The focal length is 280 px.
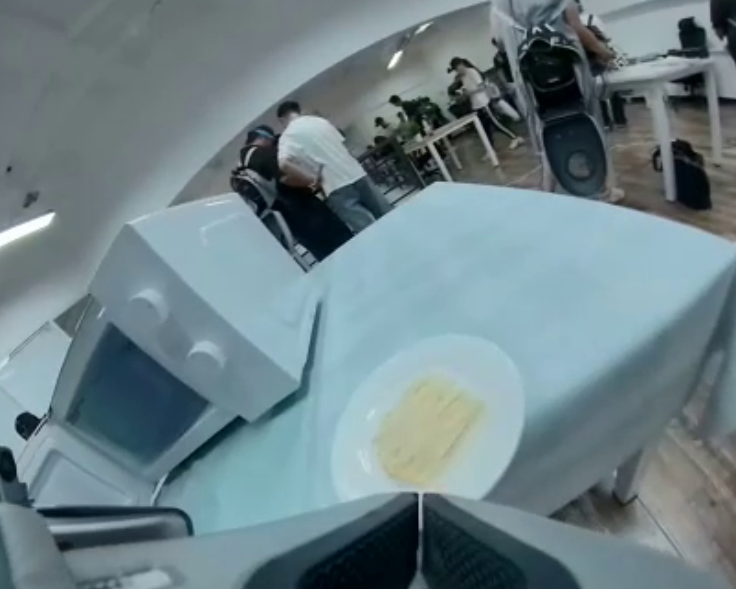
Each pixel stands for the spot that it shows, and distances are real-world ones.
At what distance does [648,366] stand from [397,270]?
35.1 cm

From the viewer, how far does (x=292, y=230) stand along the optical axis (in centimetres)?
250.0

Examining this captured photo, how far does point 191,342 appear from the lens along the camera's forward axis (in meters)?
0.263

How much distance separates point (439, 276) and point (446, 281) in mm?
23

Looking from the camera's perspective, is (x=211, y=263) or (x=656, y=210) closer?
(x=211, y=263)

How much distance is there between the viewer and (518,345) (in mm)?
178

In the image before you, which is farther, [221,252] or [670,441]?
[670,441]

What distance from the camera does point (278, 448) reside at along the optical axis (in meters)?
0.268

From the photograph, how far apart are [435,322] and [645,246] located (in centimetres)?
20.2

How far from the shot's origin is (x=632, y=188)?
1418 millimetres

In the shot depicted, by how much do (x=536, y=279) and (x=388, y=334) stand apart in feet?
0.534

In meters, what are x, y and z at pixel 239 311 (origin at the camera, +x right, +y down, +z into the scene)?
(-0.136, 0.014, 0.291)

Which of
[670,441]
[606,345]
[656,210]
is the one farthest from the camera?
[656,210]

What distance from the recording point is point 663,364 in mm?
114

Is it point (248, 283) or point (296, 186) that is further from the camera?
point (296, 186)

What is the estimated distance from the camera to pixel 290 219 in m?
2.450

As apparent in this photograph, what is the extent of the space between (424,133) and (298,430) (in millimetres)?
4199

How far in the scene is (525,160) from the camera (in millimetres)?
2885

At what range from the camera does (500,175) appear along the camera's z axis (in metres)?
2.967

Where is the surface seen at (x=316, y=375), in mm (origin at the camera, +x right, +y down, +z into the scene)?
(-65, 97, 335)

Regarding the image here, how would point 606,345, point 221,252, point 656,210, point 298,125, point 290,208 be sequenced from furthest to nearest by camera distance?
1. point 290,208
2. point 298,125
3. point 656,210
4. point 221,252
5. point 606,345

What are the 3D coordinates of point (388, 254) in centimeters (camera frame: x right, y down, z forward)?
(3.7, -7.6, 52.6)

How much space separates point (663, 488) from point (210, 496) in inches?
39.75
